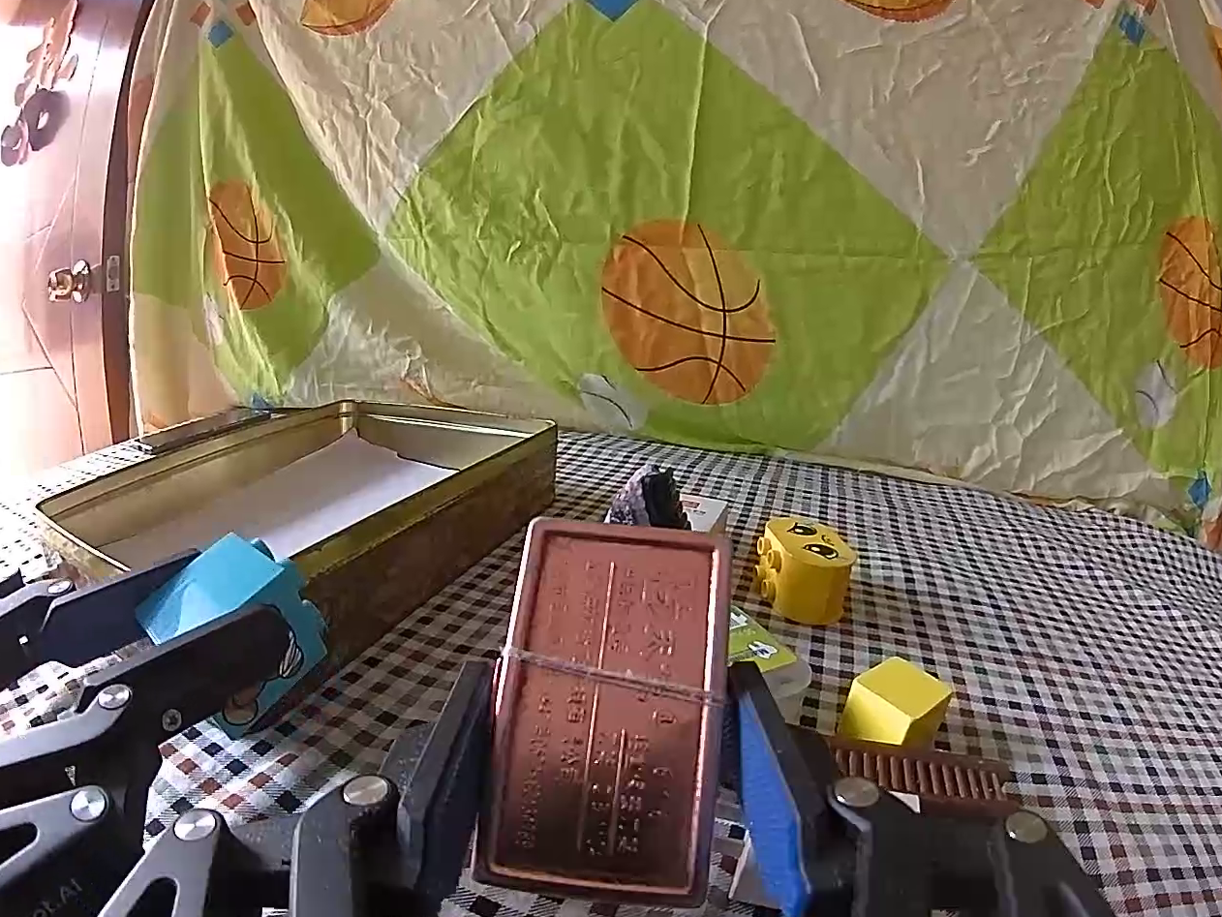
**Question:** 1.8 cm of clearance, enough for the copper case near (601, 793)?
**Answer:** no

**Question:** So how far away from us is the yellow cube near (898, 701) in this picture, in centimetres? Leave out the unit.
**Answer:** 17.3

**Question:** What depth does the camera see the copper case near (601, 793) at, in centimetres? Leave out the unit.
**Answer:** 9.5

